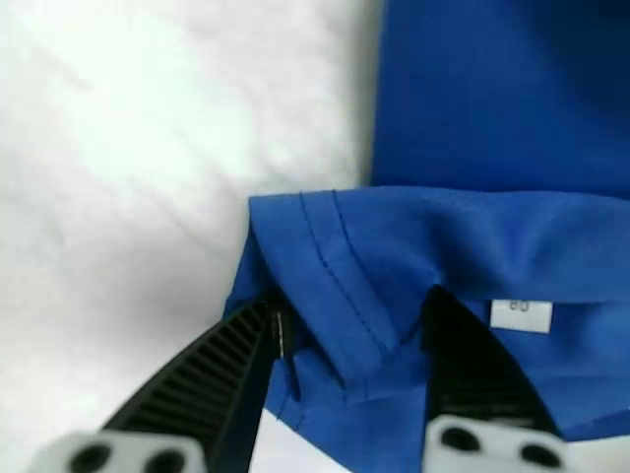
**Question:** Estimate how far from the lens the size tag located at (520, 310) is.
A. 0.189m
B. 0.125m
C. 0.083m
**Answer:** B.

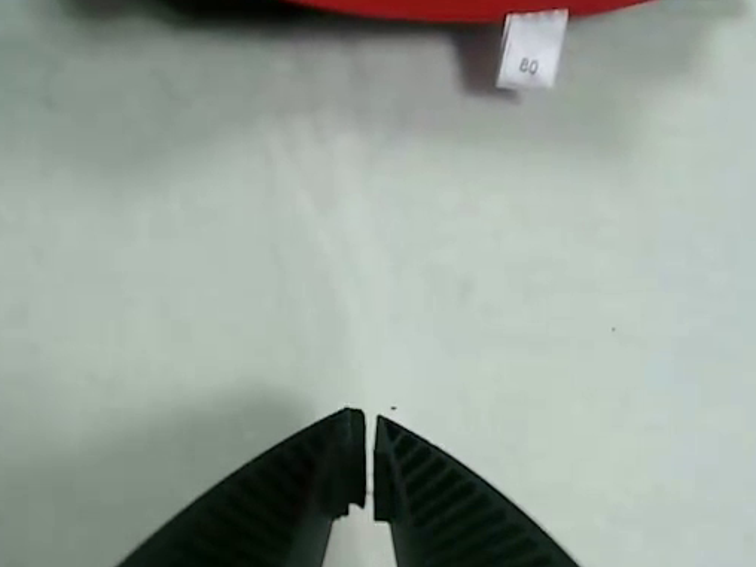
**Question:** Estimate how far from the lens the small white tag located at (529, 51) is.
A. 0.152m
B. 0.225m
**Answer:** A.

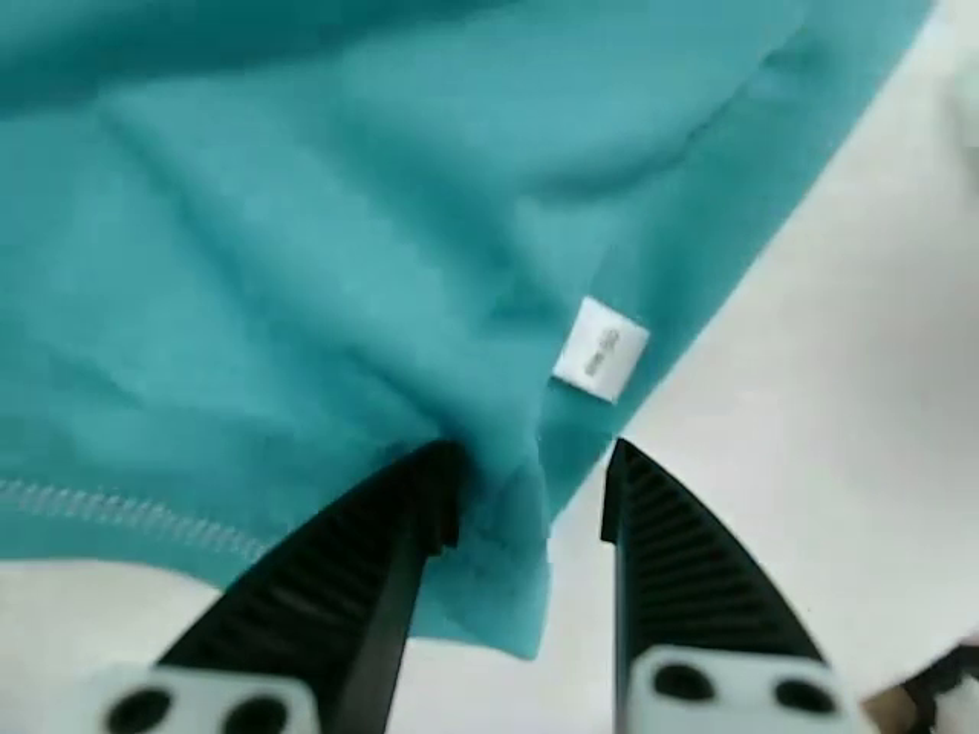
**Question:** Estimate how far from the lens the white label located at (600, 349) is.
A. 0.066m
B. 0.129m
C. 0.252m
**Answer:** B.

